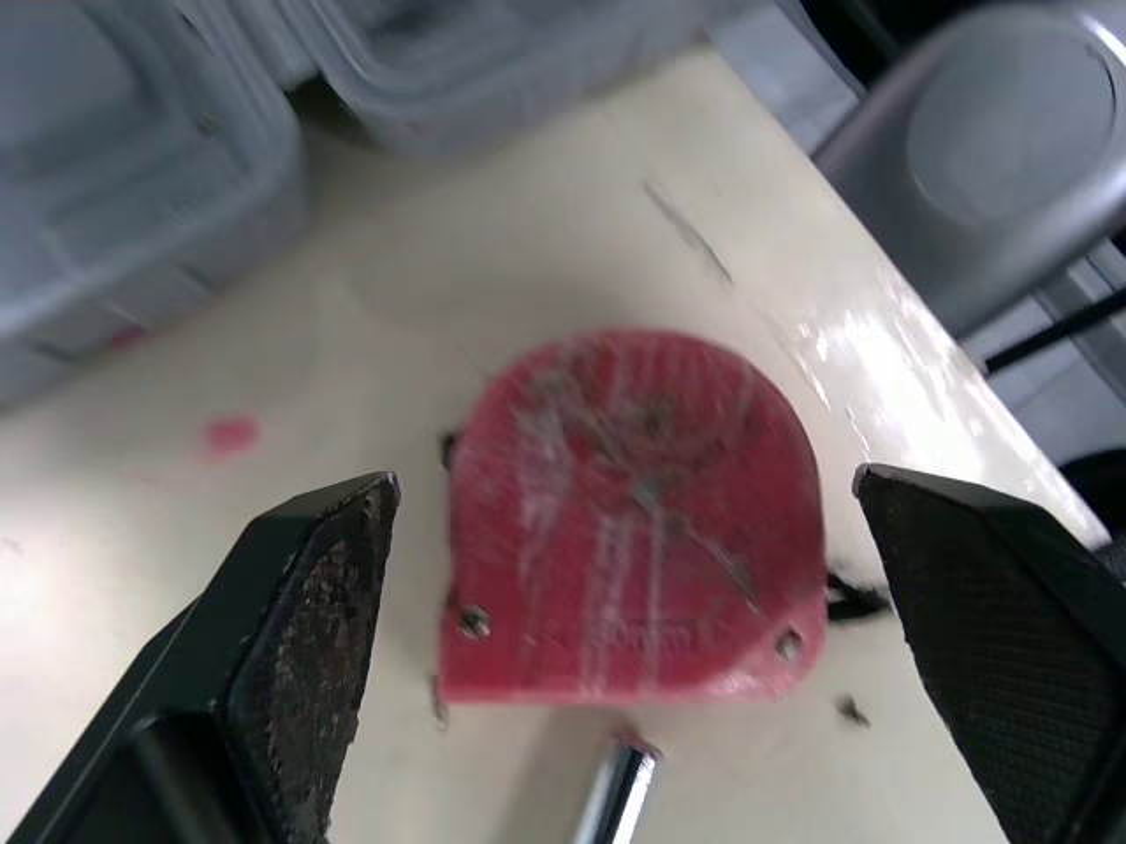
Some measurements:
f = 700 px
[request] What would you say the width of the red tape measure seen at (x=625, y=510) is?
[reply] 5.1 centimeters, roughly.
[request] How far is the red tape measure seen at (x=625, y=510) from where the picture was taken?
[reply] The depth is 9.5 centimeters.
